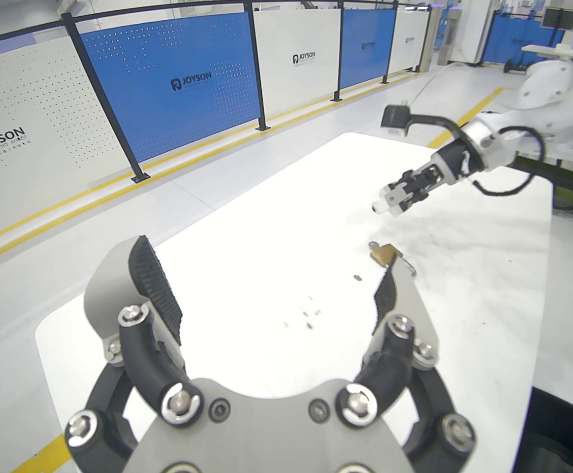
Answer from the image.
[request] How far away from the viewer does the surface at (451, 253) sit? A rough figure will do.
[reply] 41 centimetres.
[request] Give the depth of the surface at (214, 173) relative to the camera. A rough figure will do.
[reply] 200 centimetres.
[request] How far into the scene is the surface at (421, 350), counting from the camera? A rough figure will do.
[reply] 8 centimetres.
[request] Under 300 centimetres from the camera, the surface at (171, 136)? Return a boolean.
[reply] True
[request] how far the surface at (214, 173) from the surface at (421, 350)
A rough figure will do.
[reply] 211 centimetres.
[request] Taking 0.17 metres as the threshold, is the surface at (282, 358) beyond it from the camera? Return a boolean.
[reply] True
